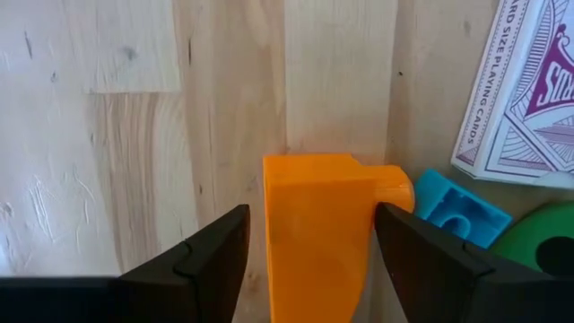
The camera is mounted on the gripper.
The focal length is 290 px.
Estimate the camera's range to the spot at pixel <16, 119>. Round it.
0.12 m

What's farther from the viewpoint: the spot at pixel <195, 20> or the spot at pixel <30, 266>?
The spot at pixel <30, 266>

Which has the lower depth value, the spot at pixel <20, 22> or the spot at pixel <45, 213>?
The spot at pixel <20, 22>

So how far is the spot at pixel <131, 142> from the spot at pixel <20, 22>? Round it.
0.06 m

